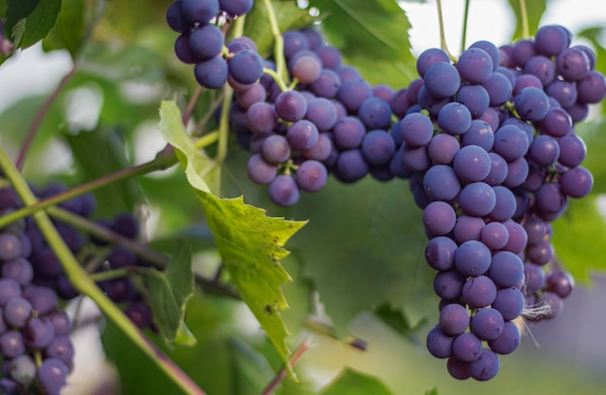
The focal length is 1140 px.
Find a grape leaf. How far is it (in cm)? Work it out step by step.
Pixel: (239, 236)
Edge pixels: (166, 101), (287, 354)
Size in pixels = √((287 - 166)² + (354 - 101)²) = 280 px
Physical size ≈ 13.1 cm
Depth = focal length · physical size / size in pixels = 1140 · 13.1 / 280 = 53.3 cm
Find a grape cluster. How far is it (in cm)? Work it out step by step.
Pixel: (497, 185)
Edge pixels: (473, 377), (517, 43)
Size in pixels = √((517 - 473)² + (377 - 43)²) = 337 px
Physical size ≈ 15.1 cm
Depth = focal length · physical size / size in pixels = 1140 · 15.1 / 337 = 51.1 cm
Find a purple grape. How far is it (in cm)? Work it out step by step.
Pixel: (472, 258)
Edge pixels: (462, 243), (483, 273)
Size in pixels = √((483 - 462)² + (273 - 243)²) = 37 px
Physical size ≈ 1.6 cm
Depth = focal length · physical size / size in pixels = 1140 · 1.6 / 37 = 49.3 cm
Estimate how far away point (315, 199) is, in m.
0.650
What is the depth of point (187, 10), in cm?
50.6
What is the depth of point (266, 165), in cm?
55.3
